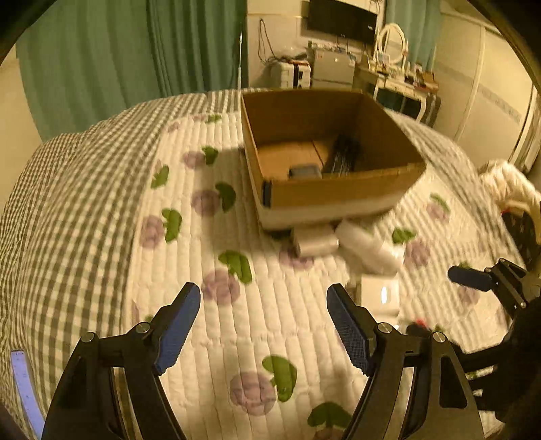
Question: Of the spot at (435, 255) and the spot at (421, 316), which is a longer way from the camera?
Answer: the spot at (435, 255)

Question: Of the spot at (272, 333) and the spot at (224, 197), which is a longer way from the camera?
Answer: the spot at (224, 197)

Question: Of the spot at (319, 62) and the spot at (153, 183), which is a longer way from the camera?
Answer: the spot at (319, 62)

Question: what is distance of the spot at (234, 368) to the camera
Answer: 0.160 m

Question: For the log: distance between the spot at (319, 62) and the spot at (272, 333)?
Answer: 1.872 m

